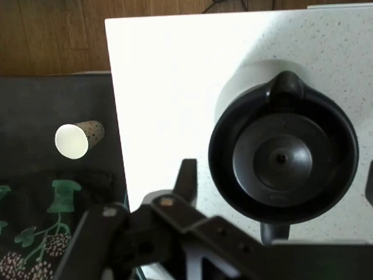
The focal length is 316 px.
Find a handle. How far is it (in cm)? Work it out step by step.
Position in the image: (274, 232)
Opposite edges: (260, 233), (288, 235)
Apparent size = √((288 − 260)² + (235 − 233)²) = 28 px
Actual size ≈ 2.8 cm
Depth = focal length × actual size ÷ apparent size = 316 × 2.8 ÷ 28 = 31.6 cm
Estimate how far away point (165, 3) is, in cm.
129.6
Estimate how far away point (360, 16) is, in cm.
39.6
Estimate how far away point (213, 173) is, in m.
0.289
